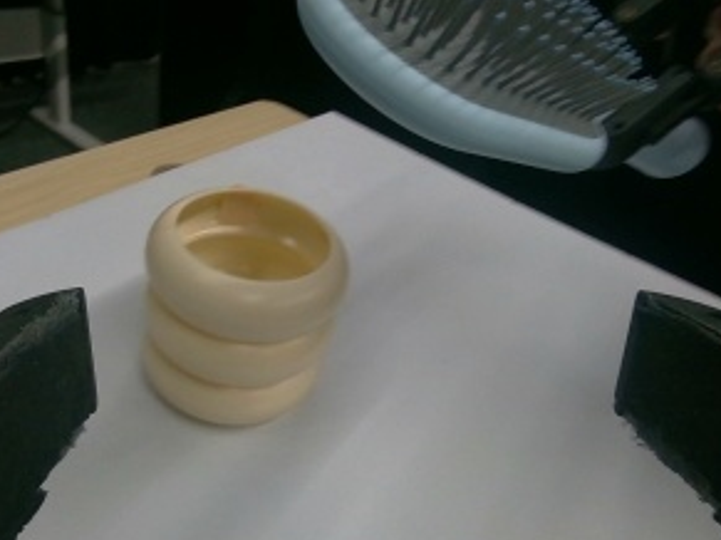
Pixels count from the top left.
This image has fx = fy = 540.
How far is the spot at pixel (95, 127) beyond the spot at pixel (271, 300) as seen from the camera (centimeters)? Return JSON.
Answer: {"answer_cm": 153.6}
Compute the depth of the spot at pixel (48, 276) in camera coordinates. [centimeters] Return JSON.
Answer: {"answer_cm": 33.2}
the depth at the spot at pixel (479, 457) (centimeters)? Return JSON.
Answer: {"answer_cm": 32.5}
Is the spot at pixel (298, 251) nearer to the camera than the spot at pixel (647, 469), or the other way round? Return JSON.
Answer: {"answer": "spot at pixel (298, 251)"}
